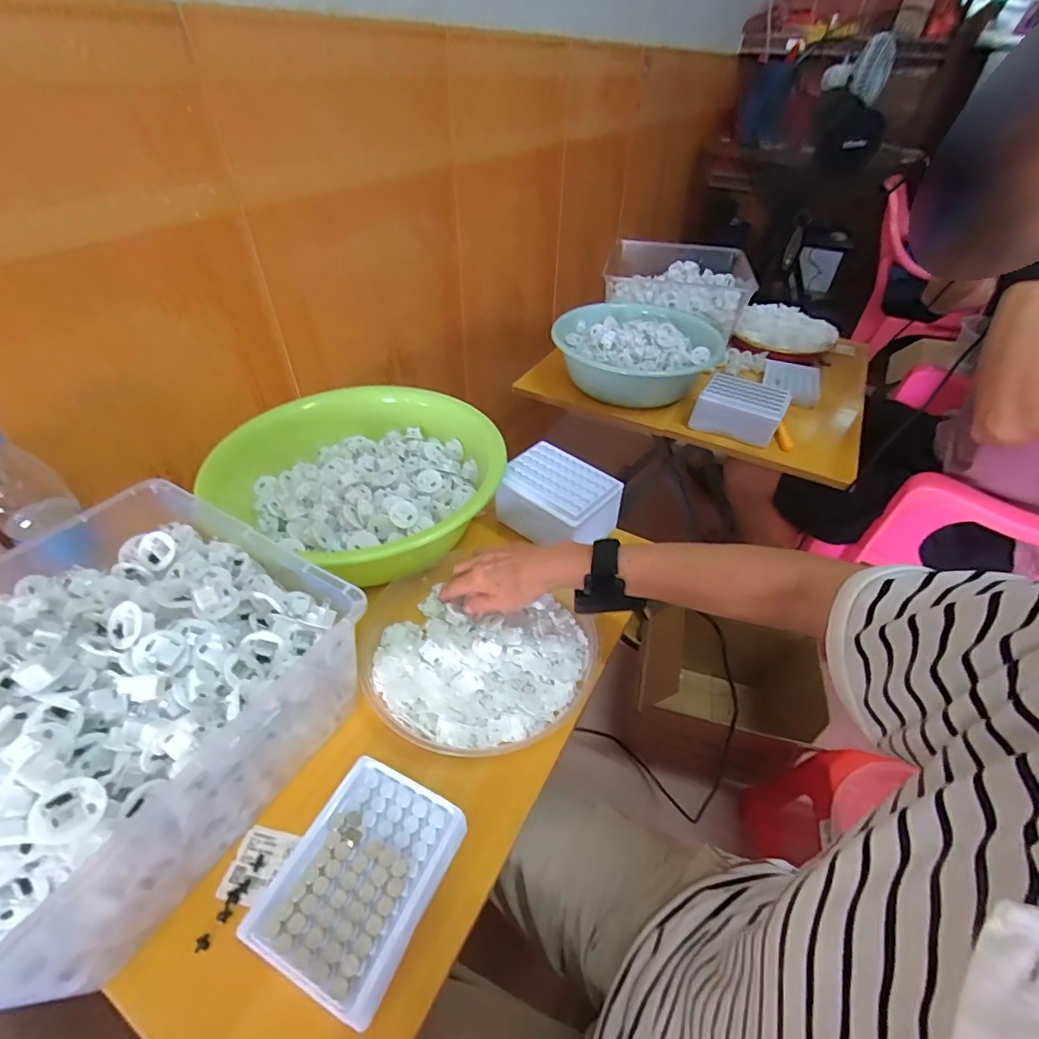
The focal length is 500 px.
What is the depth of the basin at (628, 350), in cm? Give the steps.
Endpoints: (550, 339), (725, 345)
Actual size ≈ 32.8 cm
Size in pixels = √((725 − 550)² + (345 − 339)²) = 175 px
Distance from the camera = focal length × actual size / size in pixels = 500 × 32.8 / 175 = 93.7 cm
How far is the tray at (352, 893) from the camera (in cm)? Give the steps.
Endpoints: (415, 782), (296, 986)
Actual size ≈ 17.2 cm
Size in pixels = √((415 − 296)² + (986 − 782)²) = 236 px
Distance from the camera = focal length × actual size / size in pixels = 500 × 17.2 / 236 = 36.4 cm
